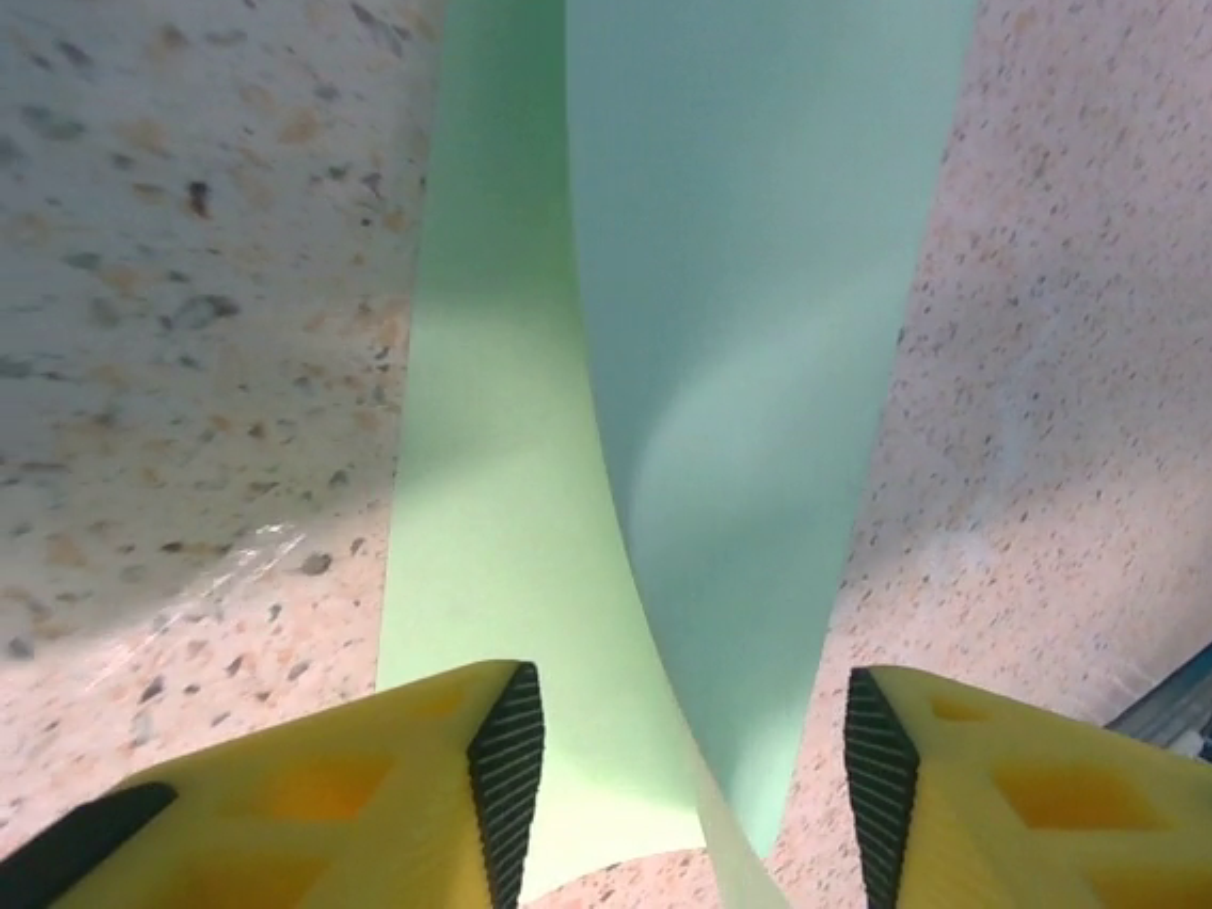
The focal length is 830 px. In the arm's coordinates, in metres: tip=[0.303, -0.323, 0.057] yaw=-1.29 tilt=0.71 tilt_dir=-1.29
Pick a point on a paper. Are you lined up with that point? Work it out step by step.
Paper: at (771, 35)
Where the gripper would land if lowered straight down: (499, 522)
Error right in the picture ≈ 0.052 m
Error up in the picture ≈ 0.065 m
Picture right, in the arm's axes = (cos(yaw), sin(yaw)) = (cos(-1.29), sin(-1.29)) = (0.277, -0.961)
Picture up, in the arm's axes = (-sin(yaw), cos(yaw)) = (0.961, 0.277)
Move = error right × picture right + error up × picture up = 0.052 × (0.277, -0.961) + 0.065 × (0.961, 0.277) = (0.077, -0.032) m
Target = tip + move = (0.303, -0.323) + (0.077, -0.032) = (0.380, -0.355) m
Distance to move = √(0.077² + (-0.032)²) = 0.083 m
Lined up (within 0.02 m)? 0.083 ≥ 0.02, so no
